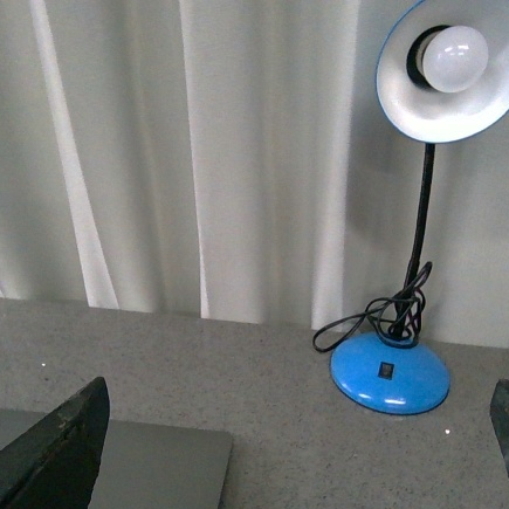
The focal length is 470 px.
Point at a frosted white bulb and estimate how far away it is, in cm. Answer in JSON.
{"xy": [456, 55], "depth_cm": 35.7}
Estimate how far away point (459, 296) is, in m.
0.59
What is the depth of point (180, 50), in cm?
52.0
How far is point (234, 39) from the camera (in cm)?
48.2
